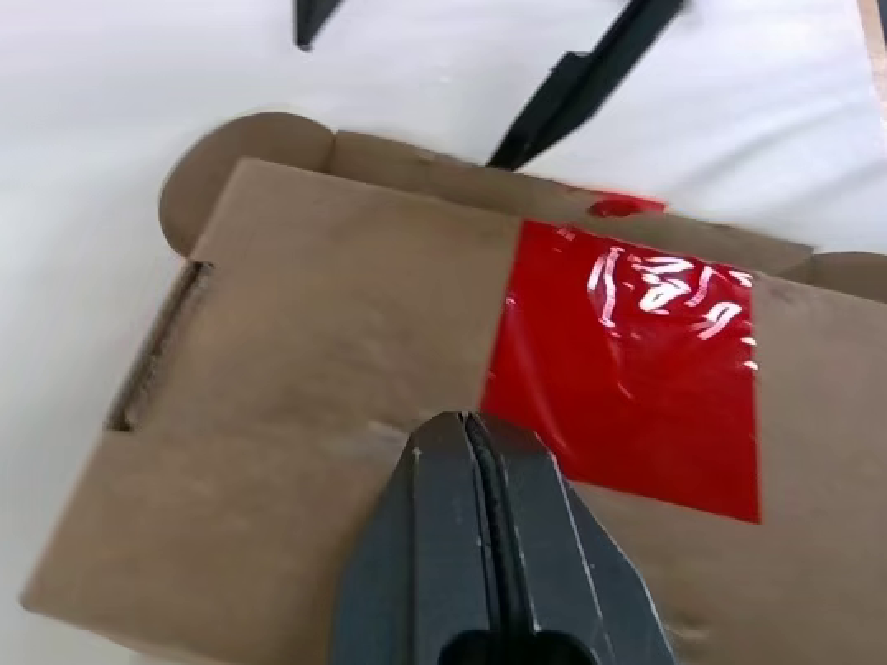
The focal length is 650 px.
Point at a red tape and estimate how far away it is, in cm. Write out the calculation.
Pixel: (625, 352)
Endpoints: (498, 337), (755, 397)
Size in pixels = sqrt((755 - 498)**2 + (397 - 337)**2) = 264 px
Real size ~ 4.4 cm
Distance from the camera = focal length * real size / size in pixels = 650 * 4.4 / 264 = 10.8 cm
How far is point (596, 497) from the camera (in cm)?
9.9
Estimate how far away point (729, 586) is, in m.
0.094
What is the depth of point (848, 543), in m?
0.098
